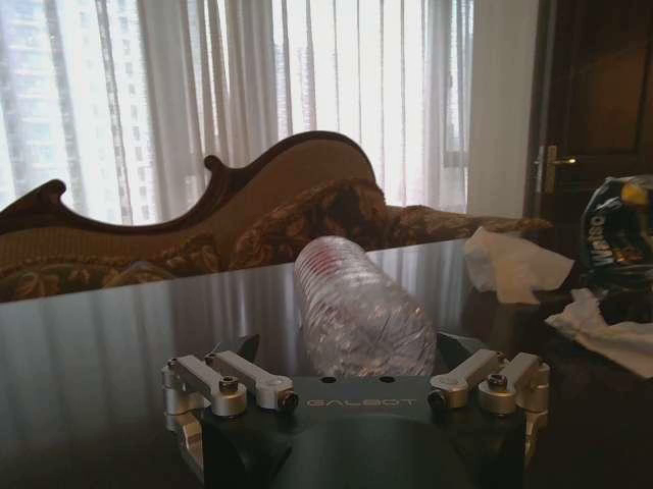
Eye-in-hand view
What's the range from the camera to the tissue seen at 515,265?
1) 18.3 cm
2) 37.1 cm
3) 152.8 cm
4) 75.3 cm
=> 2
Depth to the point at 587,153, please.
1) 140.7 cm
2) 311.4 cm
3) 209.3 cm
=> 3
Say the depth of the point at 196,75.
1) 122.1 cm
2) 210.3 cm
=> 2
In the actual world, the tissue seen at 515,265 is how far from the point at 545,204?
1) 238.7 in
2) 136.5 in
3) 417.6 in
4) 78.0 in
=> 4
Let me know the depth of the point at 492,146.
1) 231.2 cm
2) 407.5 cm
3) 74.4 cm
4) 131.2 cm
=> 1
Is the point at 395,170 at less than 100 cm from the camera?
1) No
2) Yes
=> 1
